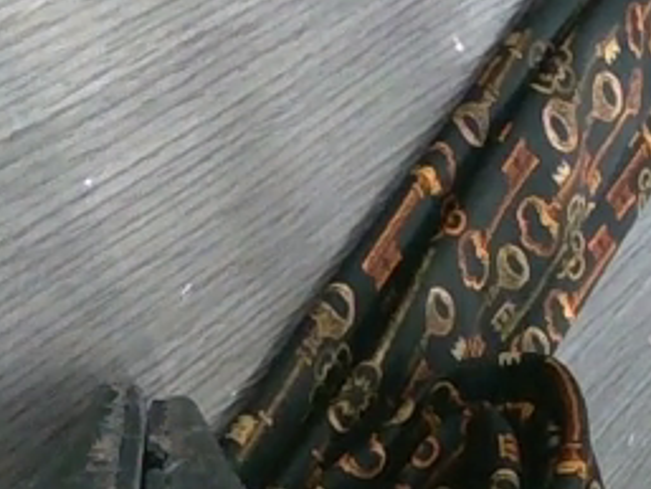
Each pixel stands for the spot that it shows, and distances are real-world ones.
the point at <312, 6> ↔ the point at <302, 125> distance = 2cm.
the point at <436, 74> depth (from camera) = 20cm.
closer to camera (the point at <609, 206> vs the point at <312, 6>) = The point at <312, 6>.
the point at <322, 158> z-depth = 18cm.
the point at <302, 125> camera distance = 17cm.
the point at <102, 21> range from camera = 14cm.
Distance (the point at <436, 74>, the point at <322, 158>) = 3cm.
